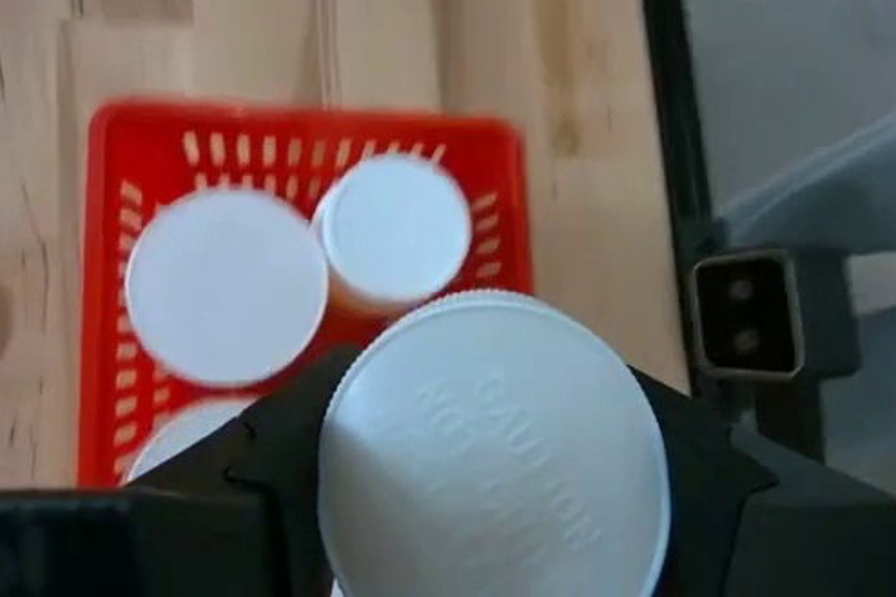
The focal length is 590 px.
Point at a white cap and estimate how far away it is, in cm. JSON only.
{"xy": [496, 489], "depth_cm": 7.4}
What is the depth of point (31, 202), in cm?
18.8
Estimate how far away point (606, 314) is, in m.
0.23
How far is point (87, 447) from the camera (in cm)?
13.3
